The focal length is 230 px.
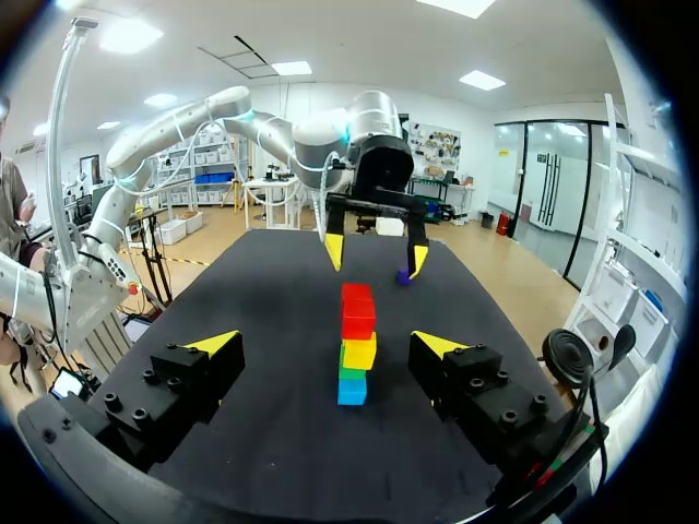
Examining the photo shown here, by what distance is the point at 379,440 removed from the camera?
0.183 meters

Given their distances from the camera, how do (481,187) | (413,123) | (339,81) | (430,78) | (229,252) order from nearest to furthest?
(229,252) → (430,78) → (339,81) → (413,123) → (481,187)

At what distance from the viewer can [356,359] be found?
0.210m

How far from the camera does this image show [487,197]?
4242mm

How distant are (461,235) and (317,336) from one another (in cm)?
368.6

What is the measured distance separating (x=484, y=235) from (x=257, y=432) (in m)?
4.287

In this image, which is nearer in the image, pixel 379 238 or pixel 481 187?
pixel 379 238

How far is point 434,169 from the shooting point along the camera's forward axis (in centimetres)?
412.6

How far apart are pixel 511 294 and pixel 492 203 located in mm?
3289

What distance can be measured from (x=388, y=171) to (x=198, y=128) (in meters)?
0.602

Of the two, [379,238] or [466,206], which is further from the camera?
[466,206]

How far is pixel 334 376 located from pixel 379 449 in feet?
0.382

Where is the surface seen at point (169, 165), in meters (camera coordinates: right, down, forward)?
(-2.648, -1.435, 2.820)

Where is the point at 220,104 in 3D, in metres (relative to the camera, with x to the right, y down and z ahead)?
(-0.338, -0.445, 0.514)

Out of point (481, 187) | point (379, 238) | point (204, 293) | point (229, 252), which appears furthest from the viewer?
point (481, 187)

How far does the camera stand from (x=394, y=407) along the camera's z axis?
223mm

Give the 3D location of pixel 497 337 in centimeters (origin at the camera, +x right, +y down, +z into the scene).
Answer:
(29.4, 15.1, 32.0)

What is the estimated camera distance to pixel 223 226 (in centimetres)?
313.7

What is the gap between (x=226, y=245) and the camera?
8.378 ft

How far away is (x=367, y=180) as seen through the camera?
11.19 inches

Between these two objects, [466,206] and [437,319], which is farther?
[466,206]

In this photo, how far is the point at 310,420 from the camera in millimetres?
206

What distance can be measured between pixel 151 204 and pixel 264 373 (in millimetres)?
1382
